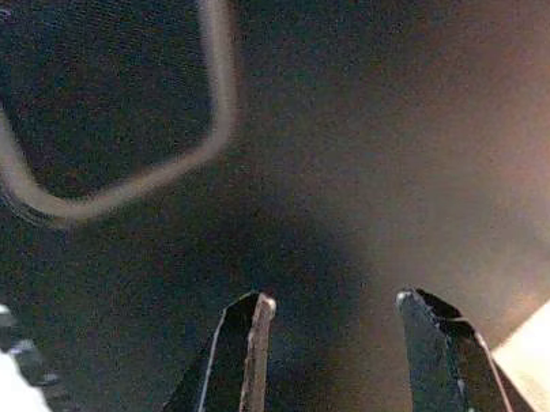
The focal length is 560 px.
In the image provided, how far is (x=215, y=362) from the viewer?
85 mm

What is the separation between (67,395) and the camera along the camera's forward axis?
1.092 ft

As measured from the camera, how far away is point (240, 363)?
84 mm

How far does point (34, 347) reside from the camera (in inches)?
11.65

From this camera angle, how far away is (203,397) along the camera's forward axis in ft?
0.254

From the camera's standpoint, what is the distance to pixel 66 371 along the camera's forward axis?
320mm

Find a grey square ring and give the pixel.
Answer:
[76, 75]

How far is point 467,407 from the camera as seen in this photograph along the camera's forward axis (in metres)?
0.074
